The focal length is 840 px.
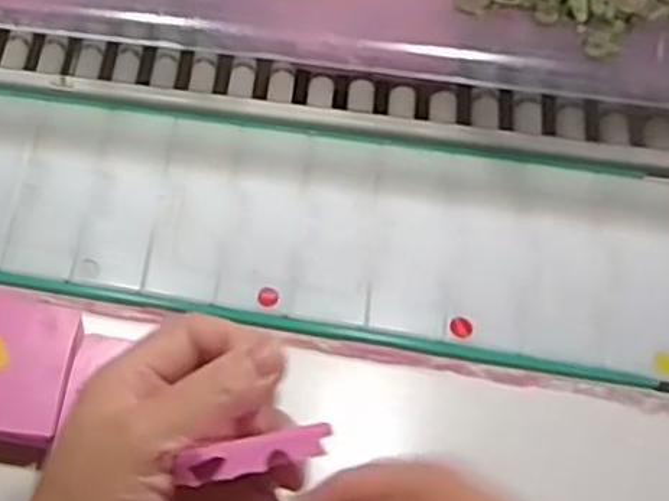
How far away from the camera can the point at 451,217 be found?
0.48m

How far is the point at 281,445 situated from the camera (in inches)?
10.96

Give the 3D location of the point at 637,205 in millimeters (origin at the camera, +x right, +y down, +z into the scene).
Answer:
(150, -22, 500)

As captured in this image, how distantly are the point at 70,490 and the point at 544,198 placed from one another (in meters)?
0.31

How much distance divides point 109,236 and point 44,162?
6.0 cm

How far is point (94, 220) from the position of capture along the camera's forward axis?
0.44m

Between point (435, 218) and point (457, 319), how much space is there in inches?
2.32

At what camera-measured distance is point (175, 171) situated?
46.0cm

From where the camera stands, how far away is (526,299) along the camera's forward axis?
463 mm

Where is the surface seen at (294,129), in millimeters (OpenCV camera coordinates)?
(-26, -68, 488)

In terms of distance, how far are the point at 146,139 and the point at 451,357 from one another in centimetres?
19.8

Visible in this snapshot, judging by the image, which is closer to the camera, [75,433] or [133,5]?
[75,433]

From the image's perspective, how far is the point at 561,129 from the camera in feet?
1.73

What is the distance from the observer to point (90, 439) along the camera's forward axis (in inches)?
10.78

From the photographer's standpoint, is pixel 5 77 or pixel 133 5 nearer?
pixel 133 5

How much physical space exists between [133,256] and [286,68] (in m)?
0.16

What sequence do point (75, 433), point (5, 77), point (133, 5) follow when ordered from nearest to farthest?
point (75, 433) < point (133, 5) < point (5, 77)

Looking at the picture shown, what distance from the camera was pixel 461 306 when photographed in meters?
0.45

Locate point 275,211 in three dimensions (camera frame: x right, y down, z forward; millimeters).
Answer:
(-34, -21, 460)

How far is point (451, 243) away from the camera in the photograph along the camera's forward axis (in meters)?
0.47

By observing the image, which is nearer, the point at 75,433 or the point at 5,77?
the point at 75,433

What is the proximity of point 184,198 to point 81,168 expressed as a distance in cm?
5.9

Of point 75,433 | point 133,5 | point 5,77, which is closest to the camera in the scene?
point 75,433
